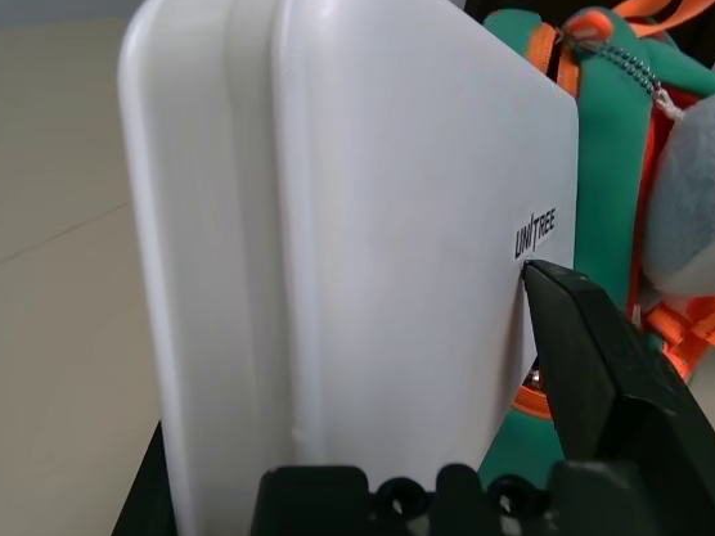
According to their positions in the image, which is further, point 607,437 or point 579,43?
point 579,43

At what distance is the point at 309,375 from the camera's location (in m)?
0.068

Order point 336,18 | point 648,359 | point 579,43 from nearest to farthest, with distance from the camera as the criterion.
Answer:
point 336,18, point 648,359, point 579,43

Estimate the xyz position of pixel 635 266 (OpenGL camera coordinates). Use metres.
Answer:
(0.123, 0.001, -0.220)

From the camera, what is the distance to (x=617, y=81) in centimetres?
21.2

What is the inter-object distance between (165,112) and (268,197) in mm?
19

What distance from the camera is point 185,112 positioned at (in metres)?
0.069

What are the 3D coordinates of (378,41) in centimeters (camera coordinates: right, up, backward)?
(0.3, 3.0, -6.8)

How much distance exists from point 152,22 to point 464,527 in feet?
0.249

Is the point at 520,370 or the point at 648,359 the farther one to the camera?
the point at 520,370

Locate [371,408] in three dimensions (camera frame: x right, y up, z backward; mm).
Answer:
(2, -20, -73)

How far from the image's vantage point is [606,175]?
21.2 cm

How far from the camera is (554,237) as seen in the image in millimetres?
170

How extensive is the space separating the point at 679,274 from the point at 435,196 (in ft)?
0.539

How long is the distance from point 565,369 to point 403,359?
40 millimetres

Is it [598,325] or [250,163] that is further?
[598,325]

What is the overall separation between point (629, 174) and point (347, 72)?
185 mm

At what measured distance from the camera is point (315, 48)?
6.0 centimetres

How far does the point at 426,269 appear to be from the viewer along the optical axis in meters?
0.085

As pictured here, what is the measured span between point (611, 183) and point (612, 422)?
0.160 meters

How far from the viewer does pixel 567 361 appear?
0.099m

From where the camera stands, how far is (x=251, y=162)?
0.216 ft

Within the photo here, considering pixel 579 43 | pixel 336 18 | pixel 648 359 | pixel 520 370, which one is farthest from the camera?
pixel 579 43
